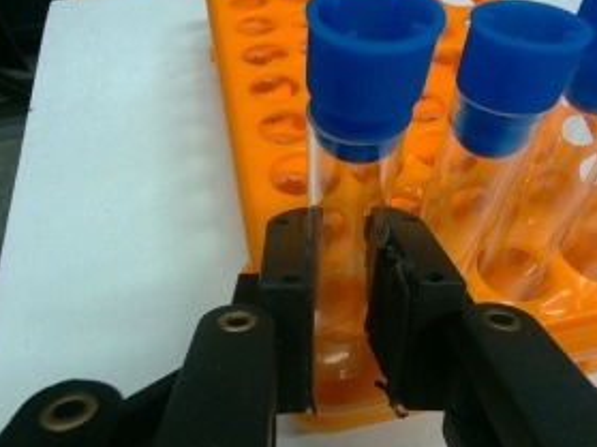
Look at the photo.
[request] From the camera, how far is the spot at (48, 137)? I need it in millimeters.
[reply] It's roughly 231 millimeters from the lens.
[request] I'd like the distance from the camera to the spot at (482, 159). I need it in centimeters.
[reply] The spot at (482, 159) sits about 6.7 centimeters away.
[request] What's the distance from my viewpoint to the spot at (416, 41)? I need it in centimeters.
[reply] The camera is 4.6 centimeters from the spot at (416, 41).
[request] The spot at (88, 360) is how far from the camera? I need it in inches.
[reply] That's 6.1 inches.
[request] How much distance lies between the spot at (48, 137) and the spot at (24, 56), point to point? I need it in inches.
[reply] Around 49.2 inches, point to point.
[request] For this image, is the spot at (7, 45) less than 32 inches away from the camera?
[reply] no
